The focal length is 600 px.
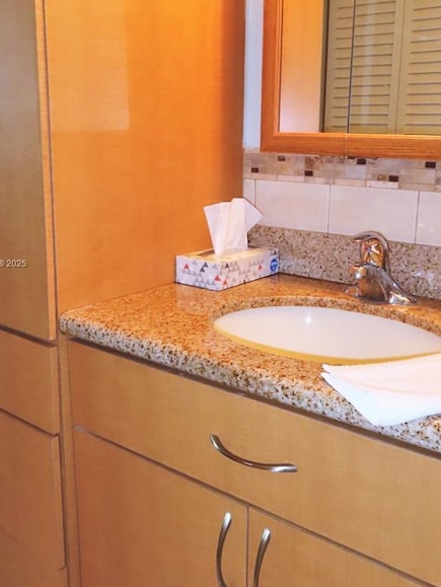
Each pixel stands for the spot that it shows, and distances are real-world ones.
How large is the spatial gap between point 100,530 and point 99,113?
80 centimetres

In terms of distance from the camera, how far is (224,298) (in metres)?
1.24

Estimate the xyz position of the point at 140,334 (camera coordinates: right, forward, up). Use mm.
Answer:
(-135, 1019, -68)

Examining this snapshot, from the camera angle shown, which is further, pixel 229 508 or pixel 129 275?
pixel 129 275

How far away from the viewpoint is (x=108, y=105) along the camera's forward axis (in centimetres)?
113

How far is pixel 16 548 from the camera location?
4.36ft

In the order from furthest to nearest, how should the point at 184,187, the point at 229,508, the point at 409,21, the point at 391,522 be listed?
1. the point at 184,187
2. the point at 409,21
3. the point at 229,508
4. the point at 391,522

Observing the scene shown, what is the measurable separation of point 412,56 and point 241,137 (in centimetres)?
47

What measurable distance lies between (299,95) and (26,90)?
0.58 m

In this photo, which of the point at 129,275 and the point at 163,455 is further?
the point at 129,275

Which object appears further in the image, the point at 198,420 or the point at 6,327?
the point at 6,327

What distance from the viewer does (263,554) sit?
931mm

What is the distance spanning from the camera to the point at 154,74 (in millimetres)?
1204

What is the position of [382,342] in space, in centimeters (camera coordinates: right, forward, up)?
(31, 117, -9)

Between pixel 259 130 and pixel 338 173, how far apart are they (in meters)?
0.25

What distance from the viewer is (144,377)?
1022 millimetres

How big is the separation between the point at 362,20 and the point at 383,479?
896 millimetres

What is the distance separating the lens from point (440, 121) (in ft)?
3.62

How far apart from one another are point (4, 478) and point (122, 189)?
2.18ft

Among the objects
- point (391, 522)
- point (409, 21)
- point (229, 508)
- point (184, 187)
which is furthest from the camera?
point (184, 187)

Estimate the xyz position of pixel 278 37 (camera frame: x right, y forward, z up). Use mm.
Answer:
(127, 1292, 562)

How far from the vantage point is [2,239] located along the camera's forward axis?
115cm

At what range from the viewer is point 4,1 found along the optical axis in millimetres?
1023
